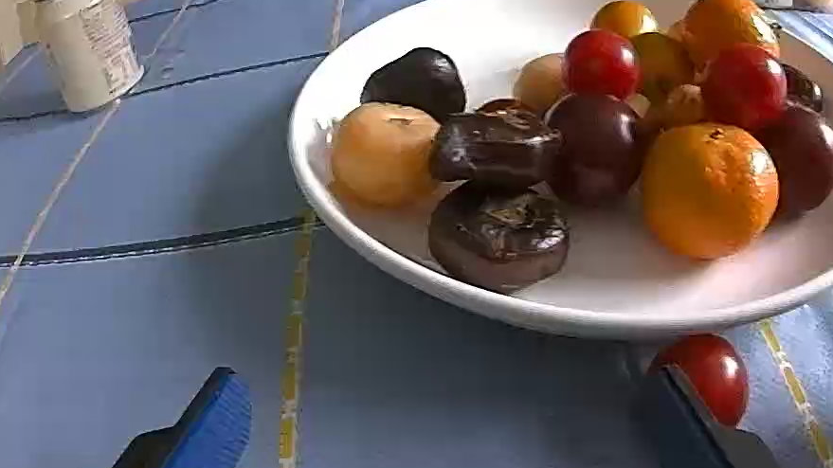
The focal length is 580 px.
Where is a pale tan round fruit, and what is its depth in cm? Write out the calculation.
Location: (380, 148)
Edges: (379, 206), (387, 103)
Size in pixels = √((387 - 379)² + (206 - 103)²) = 103 px
Physical size ≈ 3.9 cm
Depth = focal length × physical size / size in pixels = 580 × 3.9 / 103 = 22.0 cm
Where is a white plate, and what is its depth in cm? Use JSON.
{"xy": [623, 284], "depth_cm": 18.5}
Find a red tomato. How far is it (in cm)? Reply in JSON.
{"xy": [712, 366], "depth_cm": 14.0}
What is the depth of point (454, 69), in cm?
23.0
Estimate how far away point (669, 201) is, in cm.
17.6
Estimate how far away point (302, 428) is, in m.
0.166
